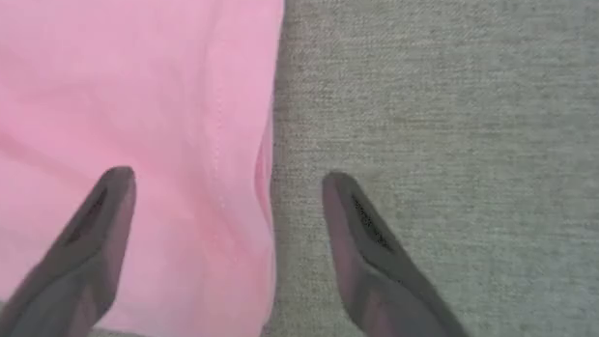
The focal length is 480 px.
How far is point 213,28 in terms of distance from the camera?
4.89 inches

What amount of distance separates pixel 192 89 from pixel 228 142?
2.0 cm

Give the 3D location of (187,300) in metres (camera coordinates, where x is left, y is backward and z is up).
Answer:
(0.029, -0.126, -0.035)

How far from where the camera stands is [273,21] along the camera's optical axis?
0.127 metres

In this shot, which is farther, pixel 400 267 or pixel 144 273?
pixel 144 273

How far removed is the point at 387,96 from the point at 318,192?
32 mm

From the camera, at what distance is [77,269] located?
0.070 m

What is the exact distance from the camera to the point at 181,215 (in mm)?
129

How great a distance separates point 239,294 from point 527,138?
80 mm

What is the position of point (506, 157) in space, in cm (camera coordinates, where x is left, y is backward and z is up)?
(-4.8, -12.3, 0.3)

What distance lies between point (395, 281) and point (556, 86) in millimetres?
70

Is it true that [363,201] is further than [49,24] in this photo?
No

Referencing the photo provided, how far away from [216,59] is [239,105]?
0.014 m

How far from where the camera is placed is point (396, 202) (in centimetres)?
12.8

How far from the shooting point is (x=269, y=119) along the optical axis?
0.127 m

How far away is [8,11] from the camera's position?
13.7 cm

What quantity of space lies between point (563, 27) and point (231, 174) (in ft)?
0.281

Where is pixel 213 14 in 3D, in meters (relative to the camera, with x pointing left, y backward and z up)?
(0.023, -0.126, 0.042)

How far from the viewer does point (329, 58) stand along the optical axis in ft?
0.429

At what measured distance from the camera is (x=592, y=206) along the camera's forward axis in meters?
0.120
